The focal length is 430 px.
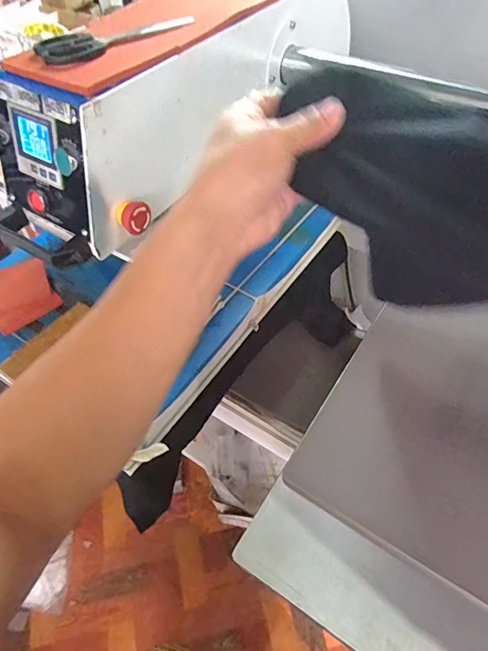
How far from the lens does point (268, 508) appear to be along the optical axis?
0.545m

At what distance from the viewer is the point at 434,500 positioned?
0.561 m

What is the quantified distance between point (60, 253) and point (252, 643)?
1.216m

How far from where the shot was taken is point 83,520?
1.366 metres

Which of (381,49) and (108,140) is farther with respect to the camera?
(381,49)

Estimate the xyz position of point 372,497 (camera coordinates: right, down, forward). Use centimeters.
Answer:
(16.7, 22.4, 56.4)

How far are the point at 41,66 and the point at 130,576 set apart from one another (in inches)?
53.54

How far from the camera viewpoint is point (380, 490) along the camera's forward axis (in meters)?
0.569

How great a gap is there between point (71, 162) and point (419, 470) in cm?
56.5

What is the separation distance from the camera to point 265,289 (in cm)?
64.1

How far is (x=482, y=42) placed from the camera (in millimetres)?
877

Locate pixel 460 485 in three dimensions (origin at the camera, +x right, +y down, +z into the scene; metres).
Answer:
(0.285, 0.210, 0.570)

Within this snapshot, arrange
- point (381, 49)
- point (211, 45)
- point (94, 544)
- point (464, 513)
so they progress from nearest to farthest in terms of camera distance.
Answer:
point (211, 45)
point (464, 513)
point (381, 49)
point (94, 544)

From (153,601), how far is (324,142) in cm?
140.2

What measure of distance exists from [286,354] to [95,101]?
1.606 ft

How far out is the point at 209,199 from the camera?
0.261 metres

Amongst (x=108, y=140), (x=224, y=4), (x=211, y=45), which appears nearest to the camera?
(x=108, y=140)

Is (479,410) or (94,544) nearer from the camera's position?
(479,410)

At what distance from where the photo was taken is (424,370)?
0.666 m

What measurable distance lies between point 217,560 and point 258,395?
0.861 metres

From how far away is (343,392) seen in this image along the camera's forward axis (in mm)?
638

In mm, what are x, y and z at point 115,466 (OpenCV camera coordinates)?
(-86, 94, 290)

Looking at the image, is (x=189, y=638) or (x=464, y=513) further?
(x=189, y=638)
